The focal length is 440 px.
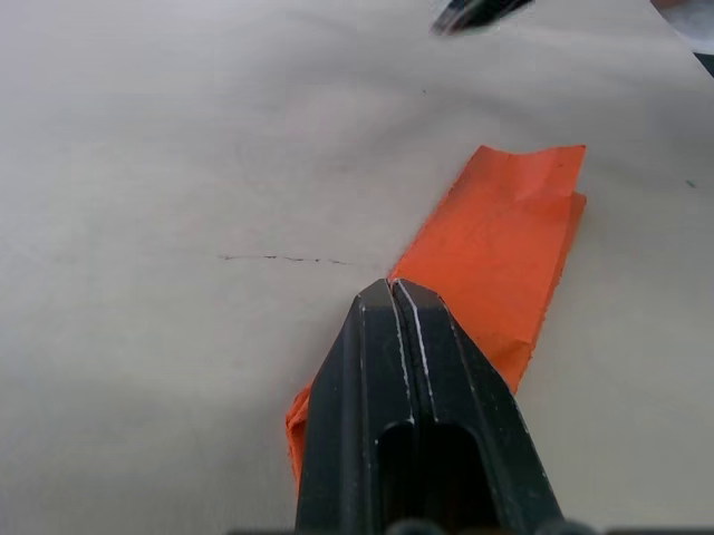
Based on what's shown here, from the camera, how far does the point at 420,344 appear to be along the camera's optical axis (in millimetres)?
69

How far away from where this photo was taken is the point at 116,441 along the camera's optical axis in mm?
77

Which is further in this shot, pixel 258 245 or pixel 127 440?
pixel 258 245

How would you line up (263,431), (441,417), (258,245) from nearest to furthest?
1. (441,417)
2. (263,431)
3. (258,245)

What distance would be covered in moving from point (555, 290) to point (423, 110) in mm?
81

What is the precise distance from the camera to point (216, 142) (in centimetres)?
13.1

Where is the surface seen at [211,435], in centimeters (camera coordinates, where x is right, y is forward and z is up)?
(-2.6, 8.0, -3.1)

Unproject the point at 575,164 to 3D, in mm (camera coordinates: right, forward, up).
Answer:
(68, 135, 31)

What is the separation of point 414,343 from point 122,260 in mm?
72

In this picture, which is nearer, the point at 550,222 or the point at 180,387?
the point at 180,387

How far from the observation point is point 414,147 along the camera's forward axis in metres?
0.142

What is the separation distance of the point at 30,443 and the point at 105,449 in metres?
0.013

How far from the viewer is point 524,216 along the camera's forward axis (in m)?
0.118

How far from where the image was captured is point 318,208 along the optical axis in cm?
12.1

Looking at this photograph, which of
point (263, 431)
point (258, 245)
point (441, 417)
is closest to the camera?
point (441, 417)

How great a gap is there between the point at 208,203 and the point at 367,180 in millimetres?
46

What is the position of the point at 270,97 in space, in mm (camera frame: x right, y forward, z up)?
(-28, 148, 56)

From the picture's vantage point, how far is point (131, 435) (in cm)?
7.8

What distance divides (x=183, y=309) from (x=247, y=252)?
2.1 cm

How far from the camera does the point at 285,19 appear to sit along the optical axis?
0.186m

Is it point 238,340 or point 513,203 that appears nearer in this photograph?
point 238,340

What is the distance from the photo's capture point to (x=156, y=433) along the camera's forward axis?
0.259 ft
